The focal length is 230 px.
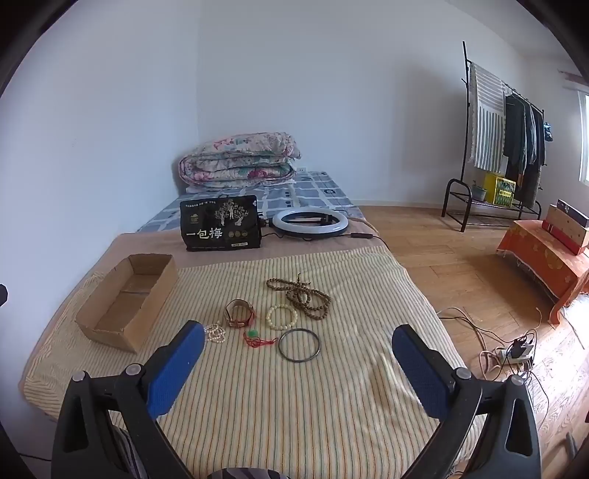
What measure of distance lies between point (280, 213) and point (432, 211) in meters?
1.78

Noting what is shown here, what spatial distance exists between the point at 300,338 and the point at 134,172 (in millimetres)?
1022

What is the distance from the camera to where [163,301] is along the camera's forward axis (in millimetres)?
436

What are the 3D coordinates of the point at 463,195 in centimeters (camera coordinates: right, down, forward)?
(148.9, -53.8, 155.8)

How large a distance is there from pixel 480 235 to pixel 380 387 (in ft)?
6.27

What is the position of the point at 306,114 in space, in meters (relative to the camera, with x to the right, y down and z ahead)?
(0.083, -1.101, 1.516)

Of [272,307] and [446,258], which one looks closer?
[272,307]

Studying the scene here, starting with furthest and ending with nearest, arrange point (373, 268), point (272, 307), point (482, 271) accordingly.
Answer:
point (482, 271), point (373, 268), point (272, 307)

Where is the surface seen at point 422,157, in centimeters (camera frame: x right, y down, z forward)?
(115.0, -90.4, 169.0)

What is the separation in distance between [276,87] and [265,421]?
1905mm

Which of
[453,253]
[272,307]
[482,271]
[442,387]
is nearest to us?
[442,387]

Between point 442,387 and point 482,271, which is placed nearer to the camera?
point 442,387

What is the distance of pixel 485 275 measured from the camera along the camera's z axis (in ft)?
3.26

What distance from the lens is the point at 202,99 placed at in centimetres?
137.0

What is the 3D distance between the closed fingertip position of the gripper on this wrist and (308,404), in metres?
0.22

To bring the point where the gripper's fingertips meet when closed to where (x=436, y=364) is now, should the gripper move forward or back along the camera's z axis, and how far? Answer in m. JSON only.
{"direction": "back", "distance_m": 0.063}

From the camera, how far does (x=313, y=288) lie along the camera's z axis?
0.48 metres

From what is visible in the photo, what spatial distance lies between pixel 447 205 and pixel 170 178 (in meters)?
2.37

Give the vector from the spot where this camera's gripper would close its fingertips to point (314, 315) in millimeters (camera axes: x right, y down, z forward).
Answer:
(35, 74, 286)

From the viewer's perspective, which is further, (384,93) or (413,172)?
(413,172)

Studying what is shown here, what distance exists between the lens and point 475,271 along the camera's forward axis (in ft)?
3.40

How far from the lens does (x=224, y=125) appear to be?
1507 mm

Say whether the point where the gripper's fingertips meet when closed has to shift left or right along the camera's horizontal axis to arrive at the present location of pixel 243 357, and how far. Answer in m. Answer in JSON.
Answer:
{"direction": "left", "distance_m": 0.086}

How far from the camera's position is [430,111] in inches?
57.48

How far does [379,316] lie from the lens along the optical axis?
0.41 meters

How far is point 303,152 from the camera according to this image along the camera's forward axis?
1.68m

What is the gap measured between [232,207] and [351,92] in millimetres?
1554
